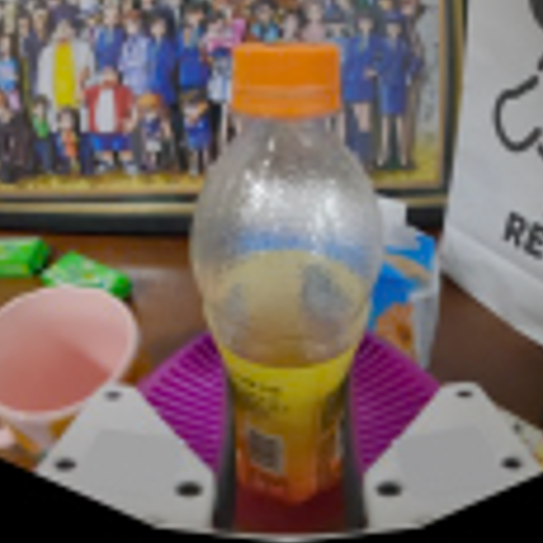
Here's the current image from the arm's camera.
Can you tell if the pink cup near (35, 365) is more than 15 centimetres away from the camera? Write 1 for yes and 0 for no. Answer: 1
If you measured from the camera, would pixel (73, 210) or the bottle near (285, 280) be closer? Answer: bottle near (285, 280)
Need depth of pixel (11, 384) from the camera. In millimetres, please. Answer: 184
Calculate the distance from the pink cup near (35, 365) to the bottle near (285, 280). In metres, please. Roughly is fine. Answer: 0.19
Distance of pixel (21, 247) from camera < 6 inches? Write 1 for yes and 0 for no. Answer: 0
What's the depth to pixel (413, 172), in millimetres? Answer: 390
